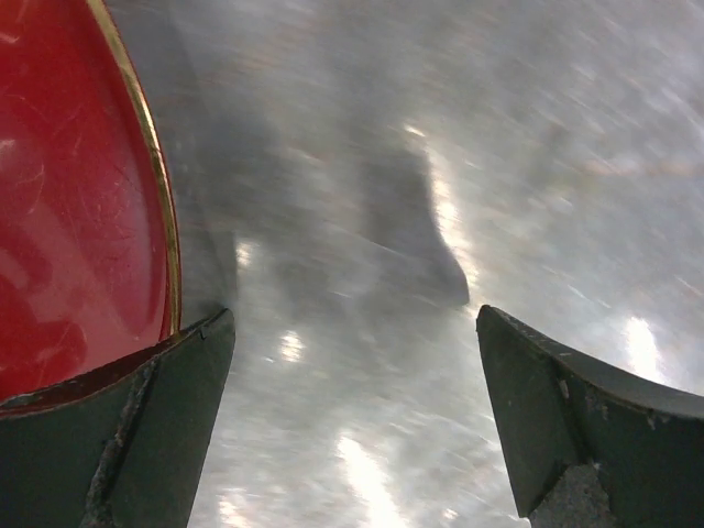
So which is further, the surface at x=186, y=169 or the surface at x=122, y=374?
The surface at x=186, y=169 is the farther one.
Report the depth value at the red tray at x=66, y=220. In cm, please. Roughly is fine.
Roughly 13 centimetres from the viewpoint.
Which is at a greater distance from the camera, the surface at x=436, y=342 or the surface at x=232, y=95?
The surface at x=436, y=342 lies farther out.
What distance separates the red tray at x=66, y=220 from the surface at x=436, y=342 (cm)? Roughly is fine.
Around 13 centimetres.
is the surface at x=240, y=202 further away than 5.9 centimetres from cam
yes
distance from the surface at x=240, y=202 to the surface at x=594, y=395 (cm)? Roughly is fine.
Somewhere around 11 centimetres.
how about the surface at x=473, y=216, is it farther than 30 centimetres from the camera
no
